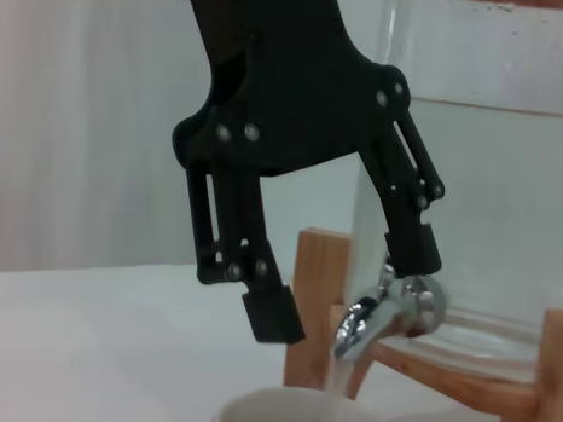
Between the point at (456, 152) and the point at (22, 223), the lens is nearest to the point at (456, 152).
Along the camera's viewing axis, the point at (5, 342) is 580 mm out.
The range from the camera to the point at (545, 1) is 323 mm.
